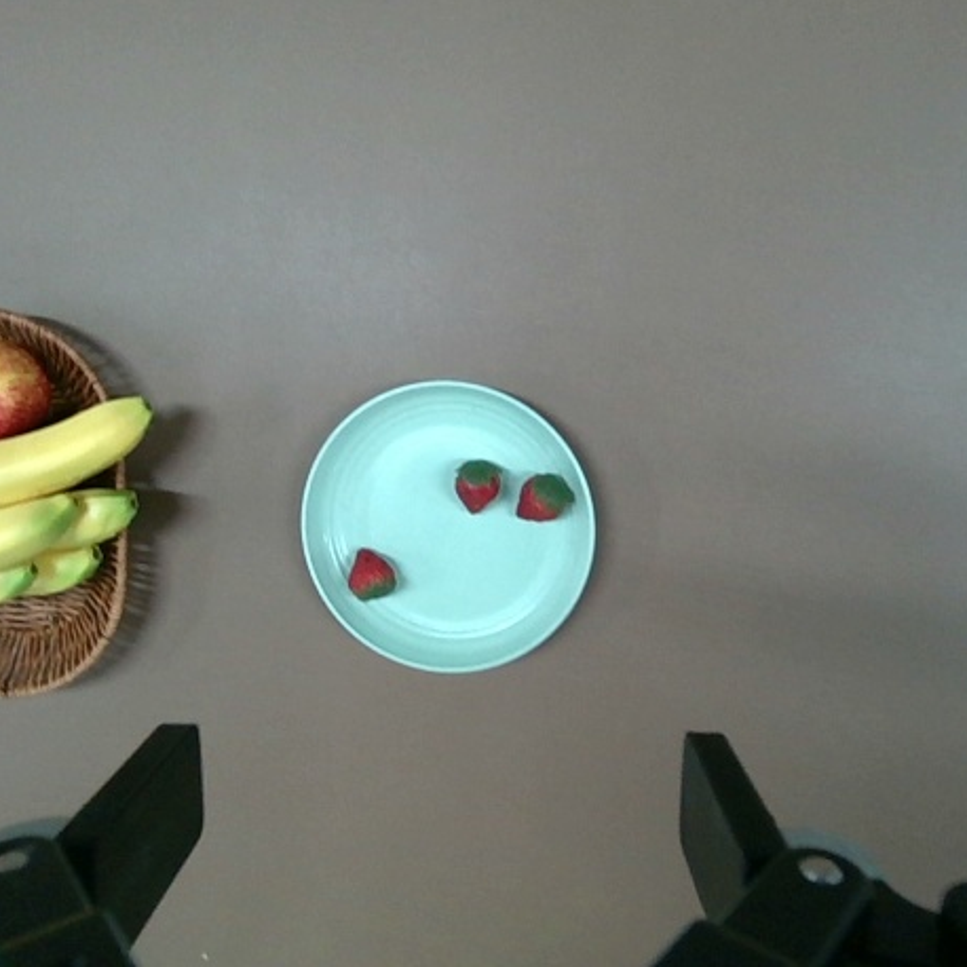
<question>Give your best guess for how wide the plate is.</question>
<answer>20.0 cm</answer>
<question>Give me the range from the camera to the brown wicker basket.</question>
<answer>61.0 cm</answer>
